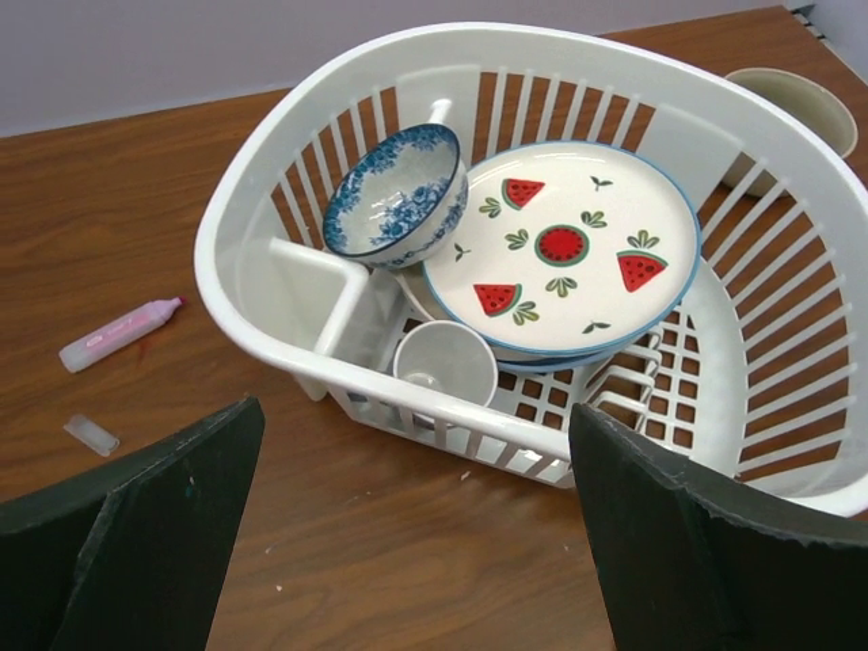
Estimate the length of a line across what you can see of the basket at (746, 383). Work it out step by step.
Actual size ≈ 33.5 cm
Edges: (521, 475), (565, 32)
Apparent size = √((565 - 521)² + (475 - 32)²) = 445 px
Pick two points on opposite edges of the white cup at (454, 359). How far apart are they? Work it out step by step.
Actual size ≈ 6.6 cm
Edges: (400, 342), (497, 373)
Apparent size = √((497 - 400)² + (373 - 342)²) = 102 px
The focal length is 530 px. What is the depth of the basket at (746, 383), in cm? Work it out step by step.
Depth = focal length × actual size / apparent size = 530 × 33.5 / 445 = 39.9 cm
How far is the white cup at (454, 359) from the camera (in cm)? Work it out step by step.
Depth = focal length × actual size / apparent size = 530 × 6.6 / 102 = 34.3 cm
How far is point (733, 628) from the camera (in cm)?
6.8
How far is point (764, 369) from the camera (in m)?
0.45
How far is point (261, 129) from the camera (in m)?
0.34
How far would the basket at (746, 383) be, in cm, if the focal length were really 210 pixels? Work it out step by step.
Depth = focal length × actual size / apparent size = 210 × 33.5 / 445 = 15.8 cm
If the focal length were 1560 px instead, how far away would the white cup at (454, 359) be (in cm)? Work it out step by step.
Depth = focal length × actual size / apparent size = 1560 × 6.6 / 102 = 100.9 cm
